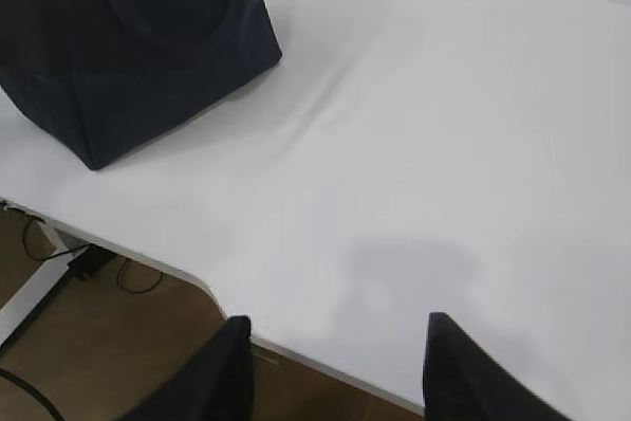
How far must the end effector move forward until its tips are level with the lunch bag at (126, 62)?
0.314 meters

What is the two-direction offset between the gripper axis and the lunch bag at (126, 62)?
left by 0.150 meters, then up by 0.028 meters

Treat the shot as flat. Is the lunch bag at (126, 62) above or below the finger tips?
above

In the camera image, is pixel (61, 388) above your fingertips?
no

